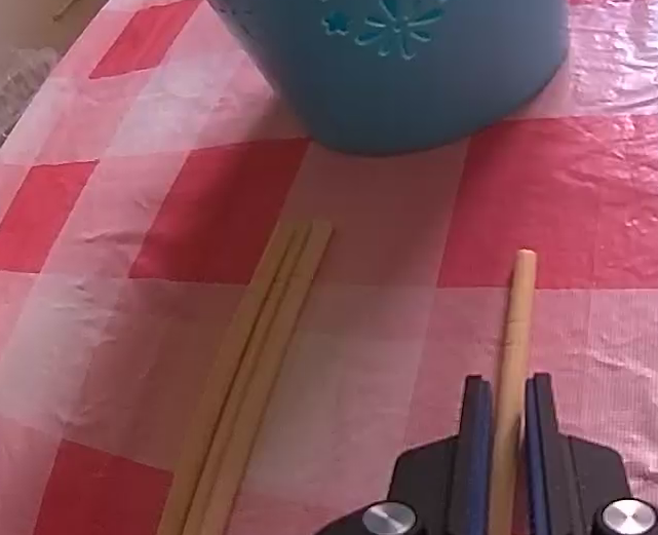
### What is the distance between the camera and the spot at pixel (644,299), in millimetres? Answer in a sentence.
The camera sees the spot at pixel (644,299) at a depth of 124 millimetres.

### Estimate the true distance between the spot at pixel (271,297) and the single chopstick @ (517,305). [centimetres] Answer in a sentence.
The Euclidean distance from the spot at pixel (271,297) to the single chopstick @ (517,305) measures 6.7 centimetres.

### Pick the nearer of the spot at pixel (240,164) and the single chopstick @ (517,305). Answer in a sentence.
Between the spot at pixel (240,164) and the single chopstick @ (517,305), the one that comes first in depth is the single chopstick @ (517,305).

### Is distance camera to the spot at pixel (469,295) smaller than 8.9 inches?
Yes.

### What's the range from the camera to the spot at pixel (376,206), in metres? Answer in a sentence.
In this image, the depth of the spot at pixel (376,206) is roughly 0.174 metres.

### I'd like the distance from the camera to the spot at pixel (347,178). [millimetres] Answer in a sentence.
Relative to the camera, the spot at pixel (347,178) sits at a depth of 185 millimetres.

